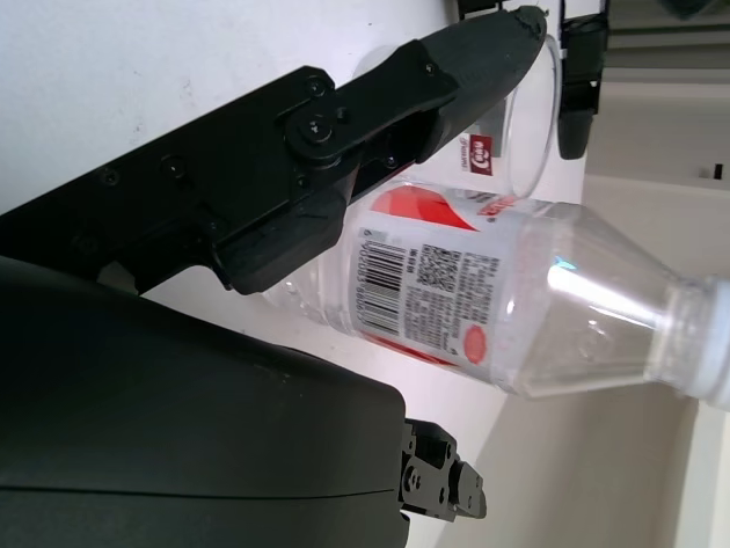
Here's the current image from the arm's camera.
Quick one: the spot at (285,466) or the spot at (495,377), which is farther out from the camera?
The spot at (495,377)

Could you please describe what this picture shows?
A clear plastic bottle with a white and red label lies sideways in the view beside black robotic gripper parts, with a clear cup behind it on a white surface.

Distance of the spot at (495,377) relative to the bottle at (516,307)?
About 2.3 centimeters

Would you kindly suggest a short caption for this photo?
Plastic bottle beside a black robotic gripper

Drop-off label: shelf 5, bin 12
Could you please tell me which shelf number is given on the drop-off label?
Shelf 5

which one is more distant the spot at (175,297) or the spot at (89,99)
The spot at (175,297)

